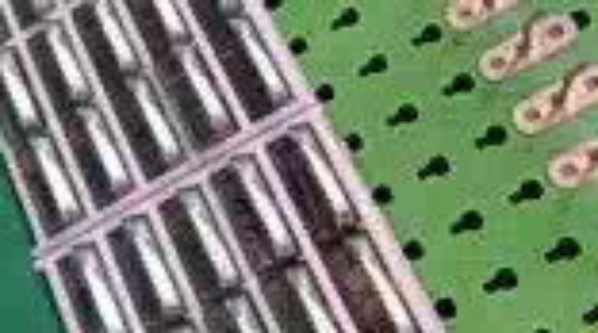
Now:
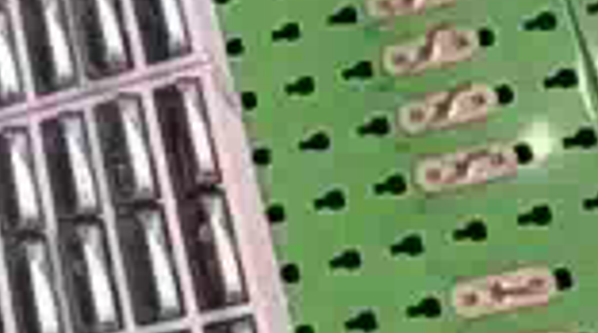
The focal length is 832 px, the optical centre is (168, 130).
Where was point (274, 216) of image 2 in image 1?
[412, 252]
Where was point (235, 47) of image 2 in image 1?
[326, 93]
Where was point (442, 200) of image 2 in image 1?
[586, 194]
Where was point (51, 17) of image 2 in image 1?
[144, 99]
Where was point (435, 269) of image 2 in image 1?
out of view
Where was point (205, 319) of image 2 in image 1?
out of view
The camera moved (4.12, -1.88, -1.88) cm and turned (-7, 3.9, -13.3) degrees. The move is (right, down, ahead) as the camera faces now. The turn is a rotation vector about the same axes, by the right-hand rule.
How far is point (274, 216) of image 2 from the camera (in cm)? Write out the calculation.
In image 1: (412, 252)
Lens distortion: small
Corrected for the turn = (412, 252) rotated by (7, -3.9, 13.3) degrees = (327, 194)
Disparity in x = 327 − 274 = 53 px
Pixels from centre = 327 − 168 = 159 px
Depth = (focal length × move right − pixels from centre × move ahead) ÷ disparity = (832 × 4.12 − 159 × (-1.88)) ÷ 53 = (3427.84 − (-298.92)) ÷ 53 = 3726.76 ÷ 53 = 70.3 cm
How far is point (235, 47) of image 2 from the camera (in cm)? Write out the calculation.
In image 1: (326, 93)
Lens distortion: small
Corrected for the turn = (326, 93) rotated by (7, -3.9, 13.3) degrees = (286, 23)
Disparity in x = 286 − 235 = 51 px
Pixels from centre = 286 − 168 = 118 px
Depth = (focal length × move right − pixels from centre × move ahead) ÷ disparity = (832 × 4.12 − 118 × (-1.88)) ÷ 51 = (3427.84 − (-221.84)) ÷ 51 = 3649.68 ÷ 51 = 71.6 cm
